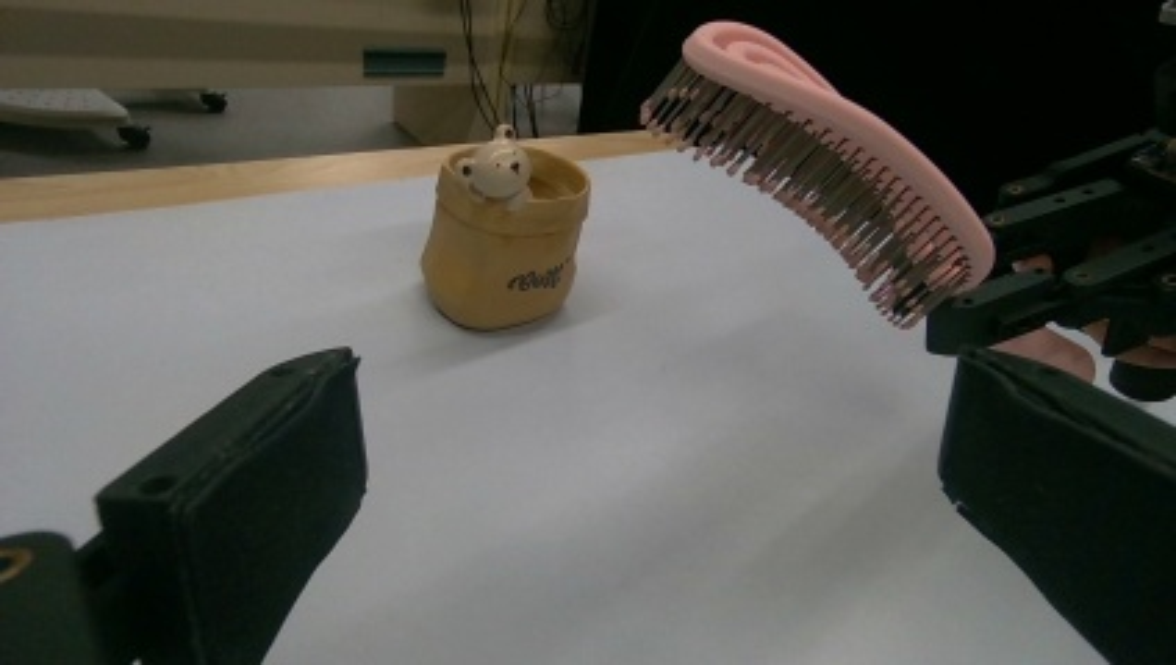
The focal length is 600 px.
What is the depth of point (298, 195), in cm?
39.8
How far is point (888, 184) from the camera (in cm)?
15.3
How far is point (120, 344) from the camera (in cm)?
26.4
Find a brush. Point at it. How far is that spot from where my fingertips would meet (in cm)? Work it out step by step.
Where the fingertips would meet: pixel (640, 372), depth ≈ 11.4 cm
Brush: pixel (819, 153), depth ≈ 15.1 cm
Forward = object depth - fingertip depth = 15.1 - 11.4 = 3.7 cm
Right of the fingertips ≈ 4.8 cm
Down from the fingertips ≈ -5.3 cm
Straight-line distance = √(forward² + right² + down²) = √(3.7² + 4.8² + (-5.3)²) = 8.1 cm
